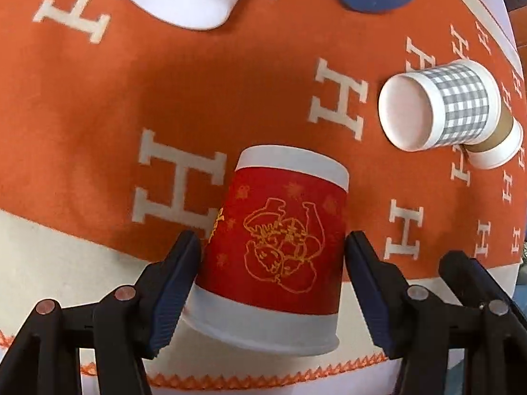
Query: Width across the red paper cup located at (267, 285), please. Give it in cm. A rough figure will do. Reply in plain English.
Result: A gripper closing on the red paper cup located at (267, 285) needs an opening of about 6 cm.
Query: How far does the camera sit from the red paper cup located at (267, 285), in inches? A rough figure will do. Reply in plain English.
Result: The z-distance from the camera to the red paper cup located at (267, 285) is 4 in.
